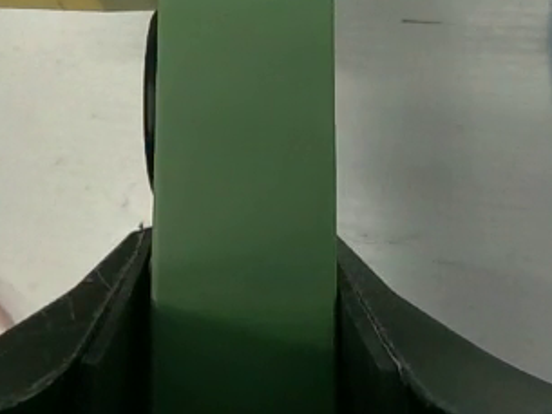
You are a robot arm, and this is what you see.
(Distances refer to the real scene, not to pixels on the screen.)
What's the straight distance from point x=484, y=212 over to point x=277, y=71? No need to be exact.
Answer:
about 95mm
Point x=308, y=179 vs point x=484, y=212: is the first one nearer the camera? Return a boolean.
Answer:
true
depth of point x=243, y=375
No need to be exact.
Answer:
about 108mm
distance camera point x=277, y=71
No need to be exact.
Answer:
about 111mm
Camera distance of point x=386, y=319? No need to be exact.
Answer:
about 99mm
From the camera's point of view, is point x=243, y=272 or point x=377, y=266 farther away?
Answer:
point x=377, y=266
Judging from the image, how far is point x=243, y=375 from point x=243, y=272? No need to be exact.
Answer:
about 15mm
